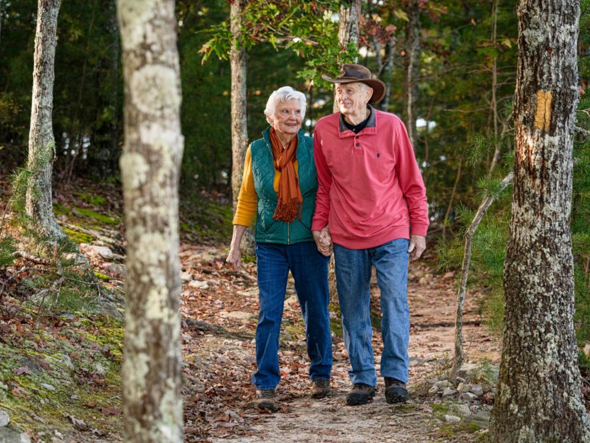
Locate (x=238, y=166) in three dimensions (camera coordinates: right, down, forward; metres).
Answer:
(-0.88, -0.87, 10.80)

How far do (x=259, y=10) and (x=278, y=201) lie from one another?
4371mm

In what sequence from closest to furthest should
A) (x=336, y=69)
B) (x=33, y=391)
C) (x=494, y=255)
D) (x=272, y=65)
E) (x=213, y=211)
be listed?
1. (x=33, y=391)
2. (x=494, y=255)
3. (x=336, y=69)
4. (x=213, y=211)
5. (x=272, y=65)

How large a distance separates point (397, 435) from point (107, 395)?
217cm

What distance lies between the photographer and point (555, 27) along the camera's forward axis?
13.5 ft

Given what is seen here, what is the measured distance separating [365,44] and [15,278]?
783 cm

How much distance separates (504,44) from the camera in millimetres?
12724

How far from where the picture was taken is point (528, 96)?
4210mm

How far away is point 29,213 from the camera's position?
299 inches

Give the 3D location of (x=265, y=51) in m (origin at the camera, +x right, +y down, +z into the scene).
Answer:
(-0.85, -4.89, 19.70)

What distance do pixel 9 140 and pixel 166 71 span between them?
12.5m

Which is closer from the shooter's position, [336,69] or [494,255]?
[494,255]

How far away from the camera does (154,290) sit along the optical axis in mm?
2460

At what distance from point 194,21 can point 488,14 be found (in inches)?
287

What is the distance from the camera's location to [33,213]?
7.63m

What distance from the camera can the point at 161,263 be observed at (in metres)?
2.45

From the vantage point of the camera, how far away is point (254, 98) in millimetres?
20120

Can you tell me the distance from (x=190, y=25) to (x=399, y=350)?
14.1 metres

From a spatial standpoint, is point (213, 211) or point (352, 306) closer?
point (352, 306)

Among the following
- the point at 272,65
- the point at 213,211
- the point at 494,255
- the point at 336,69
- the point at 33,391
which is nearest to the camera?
the point at 33,391

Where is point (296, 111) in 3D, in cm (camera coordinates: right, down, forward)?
(1, -85, 529)

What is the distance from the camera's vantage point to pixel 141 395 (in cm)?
251

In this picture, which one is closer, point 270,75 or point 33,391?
point 33,391
